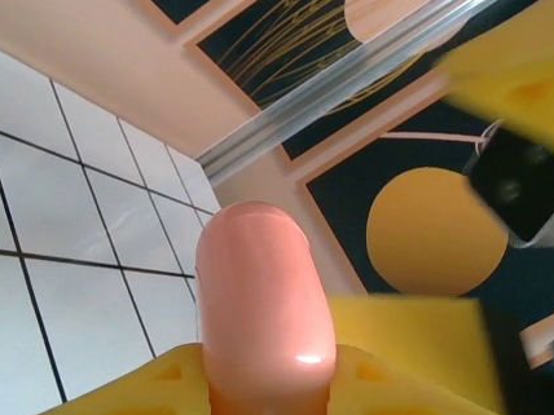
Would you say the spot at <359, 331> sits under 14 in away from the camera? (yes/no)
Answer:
Yes
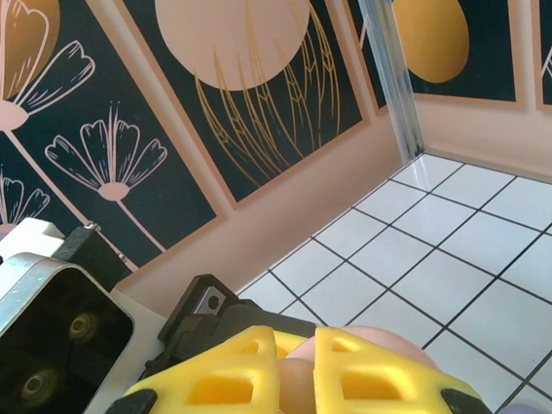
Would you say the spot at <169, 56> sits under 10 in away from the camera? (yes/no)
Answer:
No
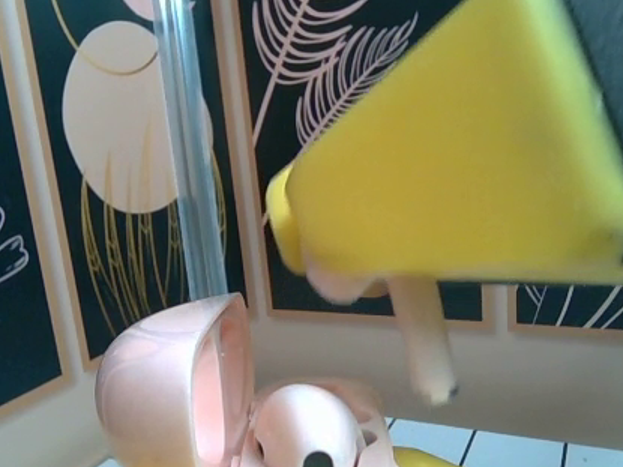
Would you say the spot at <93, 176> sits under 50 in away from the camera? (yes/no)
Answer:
Yes
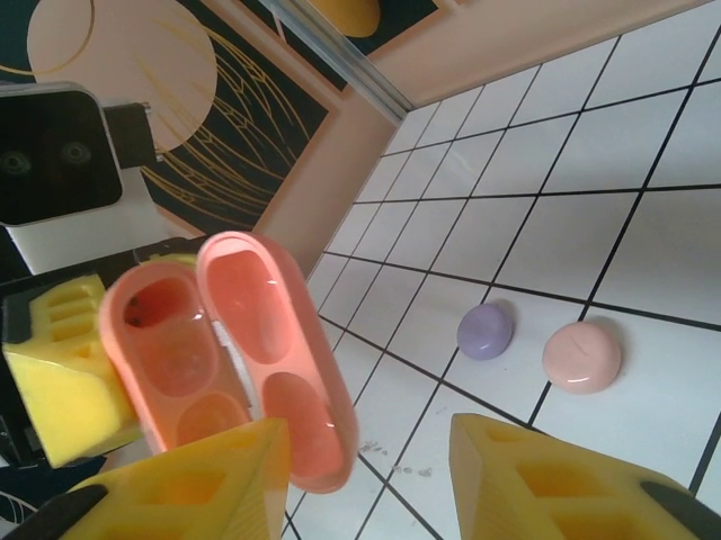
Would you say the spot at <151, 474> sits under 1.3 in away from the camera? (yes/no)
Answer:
No
